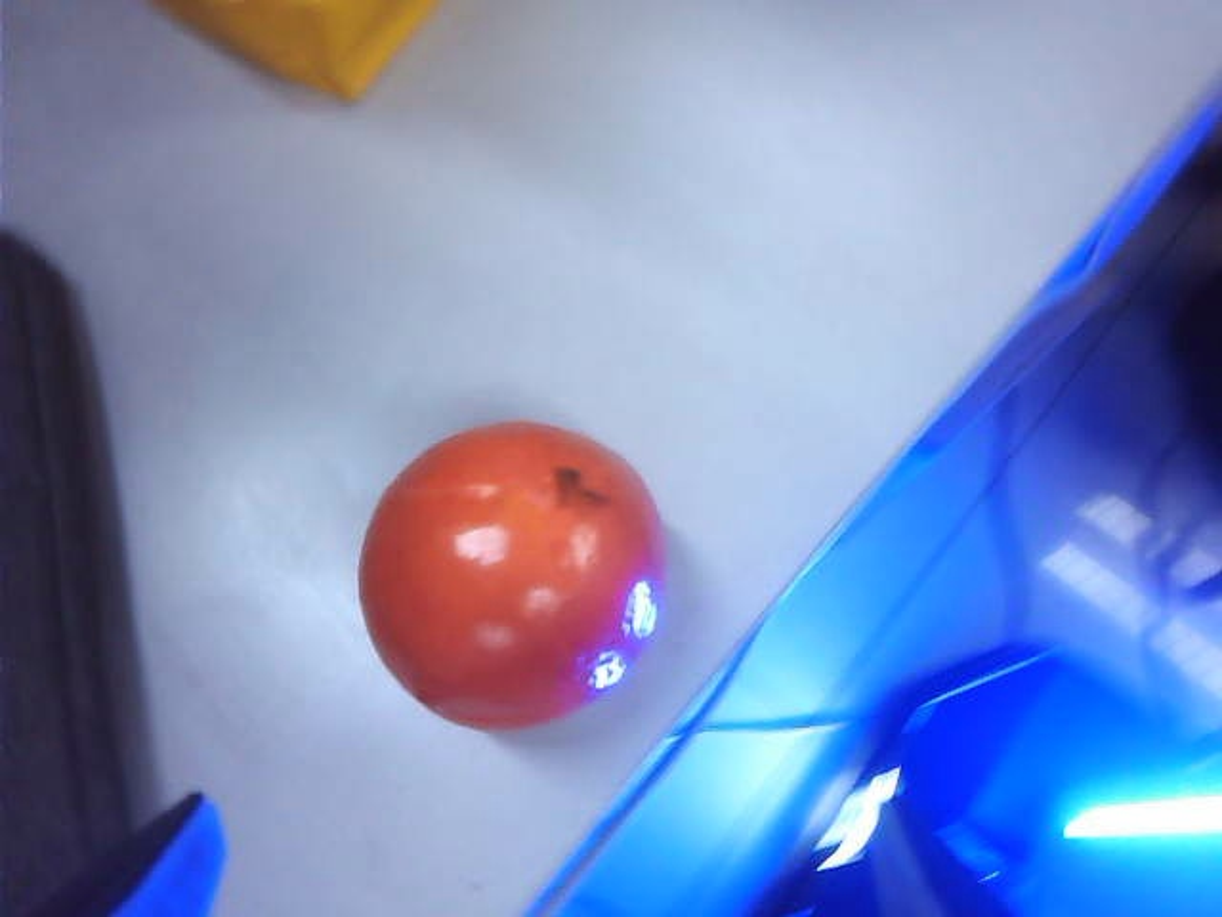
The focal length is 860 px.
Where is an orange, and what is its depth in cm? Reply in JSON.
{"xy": [512, 575], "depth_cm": 18.8}
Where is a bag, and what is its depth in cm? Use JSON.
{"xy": [308, 35], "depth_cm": 29.2}
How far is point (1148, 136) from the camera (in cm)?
31.8
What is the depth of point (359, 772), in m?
0.245
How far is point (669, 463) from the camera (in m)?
0.275
